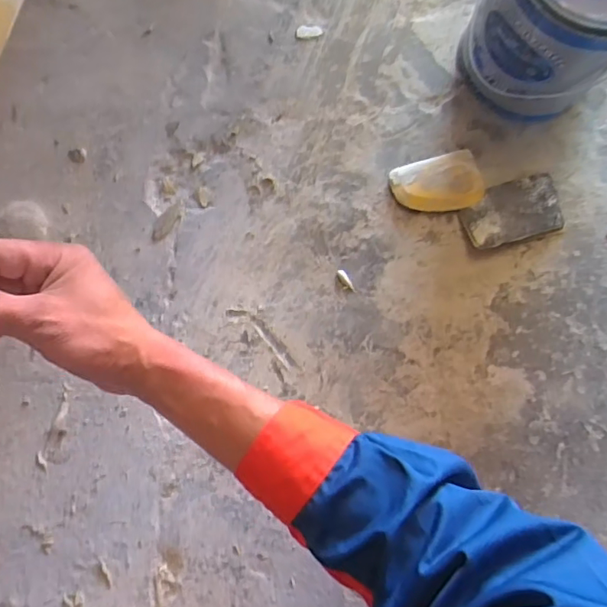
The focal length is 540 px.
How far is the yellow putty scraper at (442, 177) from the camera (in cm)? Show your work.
Opposite edges: (393, 197), (480, 172)
Real span ≈ 10.1 cm
Span in the image = √((480 − 393)² + (197 − 172)²) = 91 px
Distance = focal length × real span ÷ span in the image = 540 × 10.1 ÷ 91 = 59.9 cm
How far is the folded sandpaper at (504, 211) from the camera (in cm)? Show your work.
Opposite edges: (461, 225), (559, 199)
Real span ≈ 11.4 cm
Span in the image = √((559 − 461)² + (225 − 199)²) = 101 px
Distance = focal length × real span ÷ span in the image = 540 × 11.4 ÷ 101 = 61.0 cm
